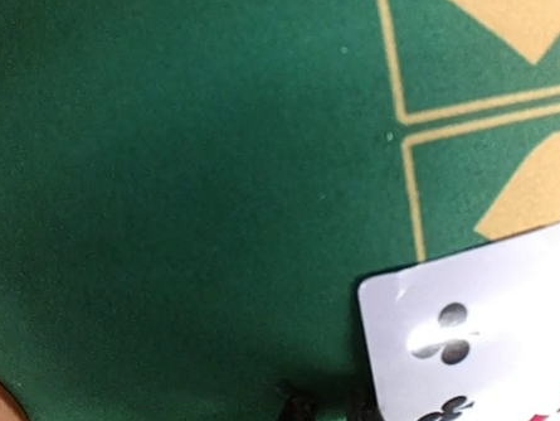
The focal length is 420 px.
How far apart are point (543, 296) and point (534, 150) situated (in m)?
0.036

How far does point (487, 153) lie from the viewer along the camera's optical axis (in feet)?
0.224

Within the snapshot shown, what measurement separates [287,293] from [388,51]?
46mm

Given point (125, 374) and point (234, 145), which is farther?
point (125, 374)

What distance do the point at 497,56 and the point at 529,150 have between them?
0.020m

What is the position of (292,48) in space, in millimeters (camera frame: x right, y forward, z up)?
(2, 60, 24)

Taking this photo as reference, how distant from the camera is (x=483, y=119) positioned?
0.065m

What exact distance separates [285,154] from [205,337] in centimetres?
4.1

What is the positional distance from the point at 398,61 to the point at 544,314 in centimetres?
6.9

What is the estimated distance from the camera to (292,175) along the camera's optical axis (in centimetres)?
6.9

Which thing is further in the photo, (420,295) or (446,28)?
(420,295)

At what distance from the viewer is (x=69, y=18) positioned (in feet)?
0.182

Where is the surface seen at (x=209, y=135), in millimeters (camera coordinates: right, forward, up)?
(-11, 65, 12)

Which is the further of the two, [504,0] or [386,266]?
[386,266]

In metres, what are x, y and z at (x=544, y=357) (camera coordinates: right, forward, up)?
(0.067, 0.090, -0.039)

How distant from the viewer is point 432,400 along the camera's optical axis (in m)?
0.092

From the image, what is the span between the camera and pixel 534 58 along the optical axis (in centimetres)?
6.1

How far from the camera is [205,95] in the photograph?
0.204 feet

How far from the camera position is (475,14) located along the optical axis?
0.058 metres

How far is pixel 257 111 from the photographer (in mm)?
64

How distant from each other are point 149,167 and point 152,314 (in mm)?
30
